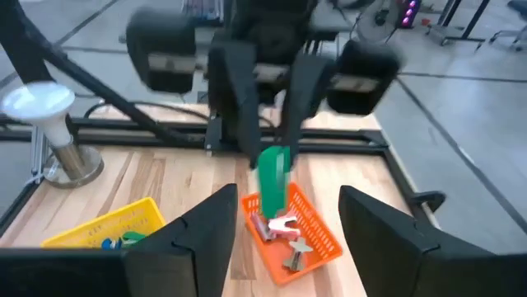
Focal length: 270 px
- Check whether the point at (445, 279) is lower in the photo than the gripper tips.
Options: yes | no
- yes
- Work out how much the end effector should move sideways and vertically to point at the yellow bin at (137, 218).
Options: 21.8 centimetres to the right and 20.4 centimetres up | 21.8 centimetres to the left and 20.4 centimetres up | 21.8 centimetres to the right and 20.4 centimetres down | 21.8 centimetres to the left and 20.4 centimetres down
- 21.8 centimetres to the left and 20.4 centimetres down
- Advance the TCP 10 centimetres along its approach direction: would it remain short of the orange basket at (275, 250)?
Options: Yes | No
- Yes
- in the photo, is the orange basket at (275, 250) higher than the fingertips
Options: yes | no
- no
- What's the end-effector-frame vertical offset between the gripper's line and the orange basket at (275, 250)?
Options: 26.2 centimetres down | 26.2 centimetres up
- 26.2 centimetres down
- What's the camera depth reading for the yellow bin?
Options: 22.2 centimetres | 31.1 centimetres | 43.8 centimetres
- 43.8 centimetres
